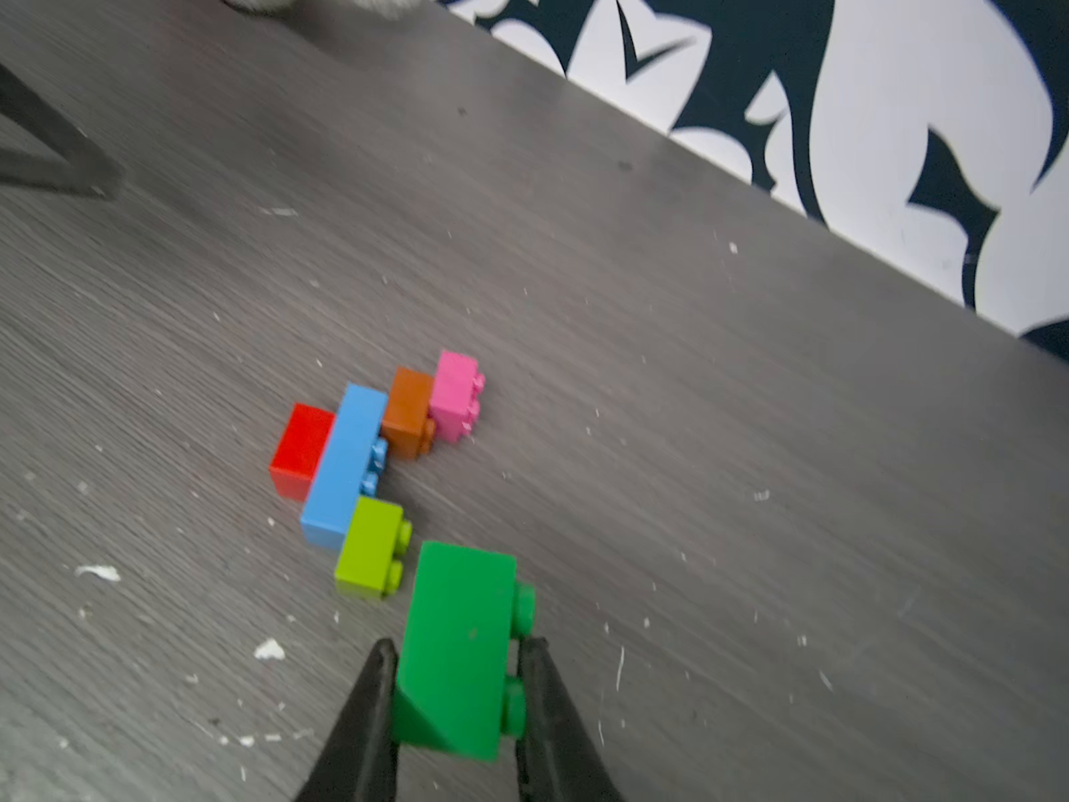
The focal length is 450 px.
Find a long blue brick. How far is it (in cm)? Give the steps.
Position in the image: (351, 466)
Edge pixels: (321, 459), (378, 478)
Size in the image = √((378 - 321)² + (478 - 459)²) = 60 px
Real size ≈ 2.4 cm
Distance = focal length × real size / size in the image = 450 × 2.4 / 60 = 18.0 cm
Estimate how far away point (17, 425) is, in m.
0.20
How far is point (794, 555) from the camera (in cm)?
24.5
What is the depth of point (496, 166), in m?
0.36
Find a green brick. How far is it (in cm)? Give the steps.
Position in the image: (368, 572)
Edge pixels: (344, 542), (396, 556)
Size in the image = √((396 - 344)² + (556 - 542)²) = 54 px
Real size ≈ 2.1 cm
Distance = focal length × real size / size in the image = 450 × 2.1 / 54 = 17.5 cm
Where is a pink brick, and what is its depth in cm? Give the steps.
Position in the image: (457, 379)
Edge pixels: (448, 440), (464, 355)
Size in the image = √((464 - 448)² + (440 - 355)²) = 86 px
Real size ≈ 4.1 cm
Distance = focal length × real size / size in the image = 450 × 4.1 / 86 = 21.5 cm
